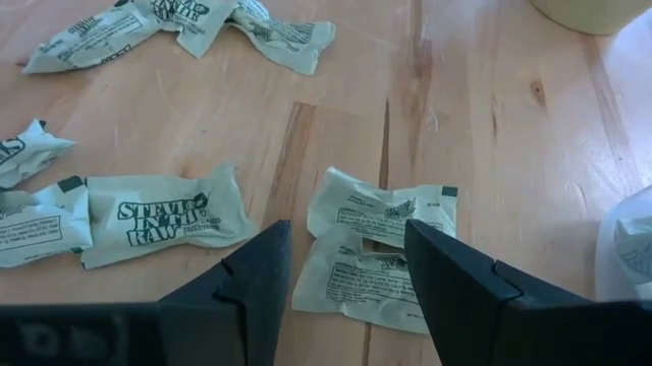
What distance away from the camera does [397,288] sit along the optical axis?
115 millimetres

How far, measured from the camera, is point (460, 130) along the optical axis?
15.9cm

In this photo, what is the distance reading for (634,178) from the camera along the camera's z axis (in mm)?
160

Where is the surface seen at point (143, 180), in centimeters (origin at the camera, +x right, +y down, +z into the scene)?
(-6.6, 0.0, 12.1)

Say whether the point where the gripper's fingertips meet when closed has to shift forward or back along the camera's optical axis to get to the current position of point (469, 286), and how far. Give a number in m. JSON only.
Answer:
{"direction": "back", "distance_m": 0.037}

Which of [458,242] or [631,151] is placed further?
[631,151]

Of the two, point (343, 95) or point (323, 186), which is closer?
point (323, 186)

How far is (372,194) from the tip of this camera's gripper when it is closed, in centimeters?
1.8

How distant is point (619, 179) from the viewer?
0.522ft

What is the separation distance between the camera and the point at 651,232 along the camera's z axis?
0.128m

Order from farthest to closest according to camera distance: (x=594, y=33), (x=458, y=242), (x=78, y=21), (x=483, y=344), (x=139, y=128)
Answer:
1. (x=594, y=33)
2. (x=78, y=21)
3. (x=139, y=128)
4. (x=458, y=242)
5. (x=483, y=344)

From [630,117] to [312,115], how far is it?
0.577ft

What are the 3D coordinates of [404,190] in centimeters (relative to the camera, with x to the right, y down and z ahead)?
(3.1, 0.4, 12.8)

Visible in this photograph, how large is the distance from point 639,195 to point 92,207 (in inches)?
8.38

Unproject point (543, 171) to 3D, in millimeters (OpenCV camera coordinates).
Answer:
(103, -4, 155)

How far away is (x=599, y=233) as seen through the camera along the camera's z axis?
0.143 meters

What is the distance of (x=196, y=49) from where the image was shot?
0.158 meters

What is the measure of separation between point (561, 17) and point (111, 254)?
271 millimetres

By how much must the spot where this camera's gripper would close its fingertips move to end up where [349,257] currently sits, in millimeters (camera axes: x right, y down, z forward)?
(-2, 8, 4)

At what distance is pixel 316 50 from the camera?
16.1 centimetres

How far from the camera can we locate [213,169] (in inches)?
4.86

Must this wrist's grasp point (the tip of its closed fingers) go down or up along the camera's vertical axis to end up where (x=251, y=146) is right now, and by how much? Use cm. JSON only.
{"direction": "up", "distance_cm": 3.3}

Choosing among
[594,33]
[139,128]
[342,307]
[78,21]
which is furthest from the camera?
[594,33]

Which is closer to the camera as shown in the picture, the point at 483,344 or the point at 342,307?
the point at 483,344

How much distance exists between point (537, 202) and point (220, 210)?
134 mm

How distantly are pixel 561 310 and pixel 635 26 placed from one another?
0.898ft

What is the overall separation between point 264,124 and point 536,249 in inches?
4.94
